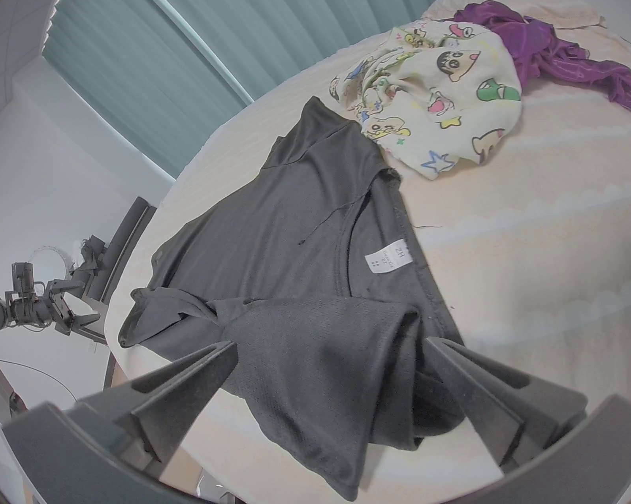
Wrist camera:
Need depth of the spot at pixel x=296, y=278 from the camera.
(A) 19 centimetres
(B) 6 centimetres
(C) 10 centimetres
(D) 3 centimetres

A

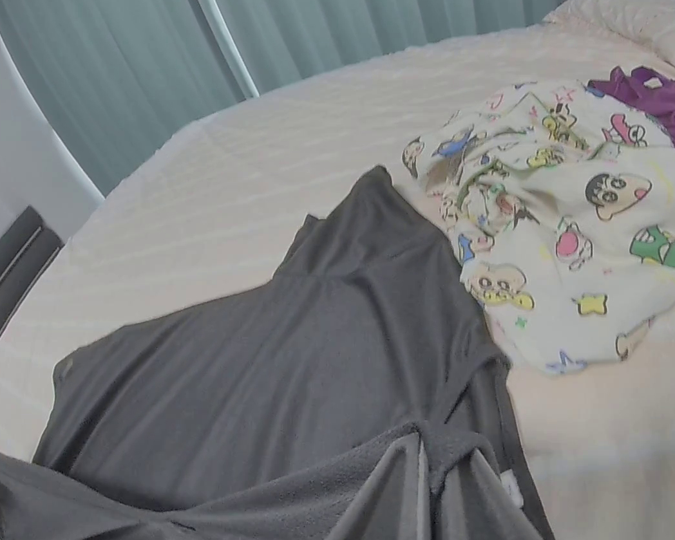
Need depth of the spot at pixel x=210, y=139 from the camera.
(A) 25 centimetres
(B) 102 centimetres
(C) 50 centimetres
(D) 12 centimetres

B

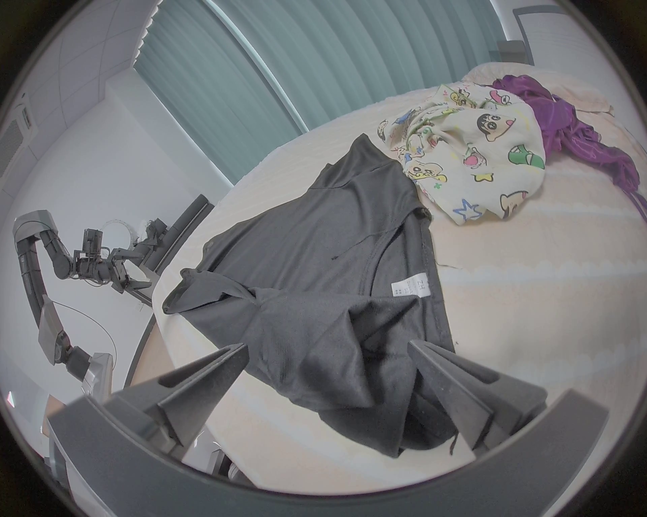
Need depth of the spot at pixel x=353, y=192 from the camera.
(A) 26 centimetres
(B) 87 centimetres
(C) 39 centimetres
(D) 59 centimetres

A

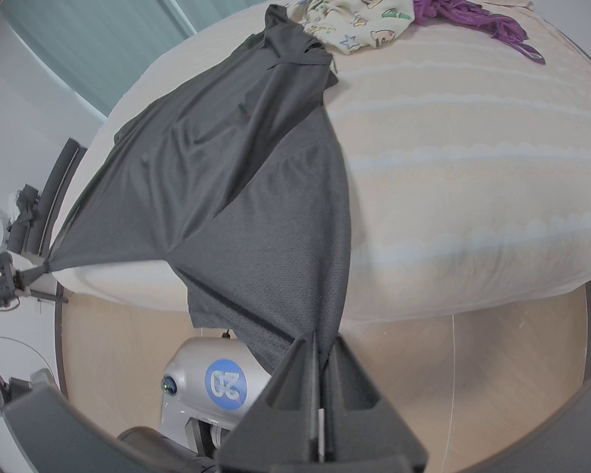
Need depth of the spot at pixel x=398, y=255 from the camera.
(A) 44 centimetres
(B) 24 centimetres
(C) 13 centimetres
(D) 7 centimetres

C

